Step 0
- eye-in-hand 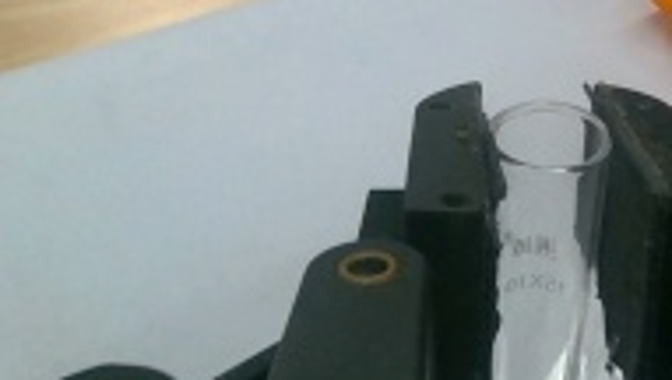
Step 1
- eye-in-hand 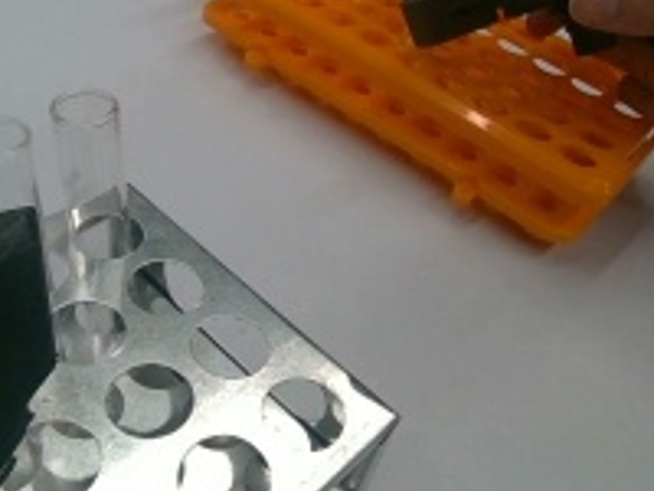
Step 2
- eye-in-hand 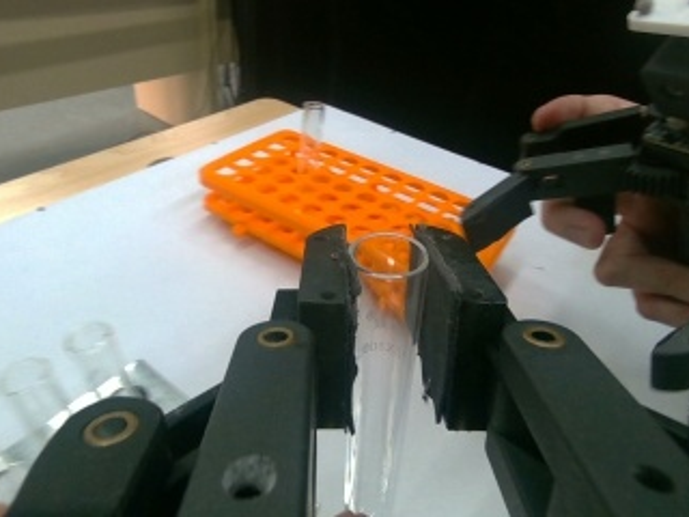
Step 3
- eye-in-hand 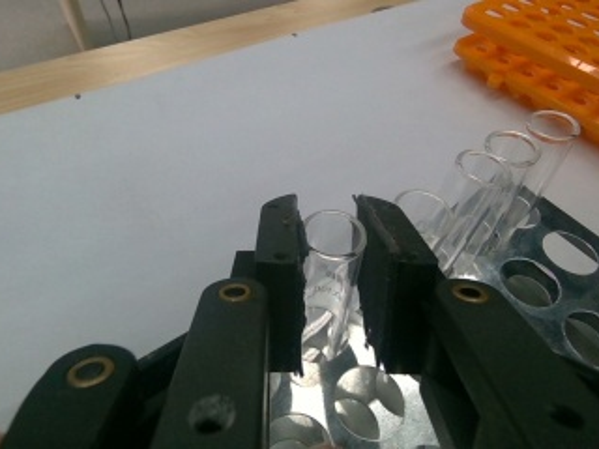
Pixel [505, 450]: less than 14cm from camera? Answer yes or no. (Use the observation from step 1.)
No.
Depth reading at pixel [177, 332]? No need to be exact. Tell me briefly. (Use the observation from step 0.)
That's 25cm.
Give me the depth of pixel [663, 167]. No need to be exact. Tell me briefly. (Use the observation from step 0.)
That's 8cm.
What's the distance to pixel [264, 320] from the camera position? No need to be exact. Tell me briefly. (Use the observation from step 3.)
Around 7cm.
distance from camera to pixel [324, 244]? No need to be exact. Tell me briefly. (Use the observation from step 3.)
The depth is 10cm.
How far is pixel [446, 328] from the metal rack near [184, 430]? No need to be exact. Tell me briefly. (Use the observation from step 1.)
approx 16cm
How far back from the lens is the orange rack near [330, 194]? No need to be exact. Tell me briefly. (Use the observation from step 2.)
It's about 38cm away.
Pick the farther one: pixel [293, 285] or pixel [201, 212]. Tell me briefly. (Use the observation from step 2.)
Pixel [201, 212] lies farther out.
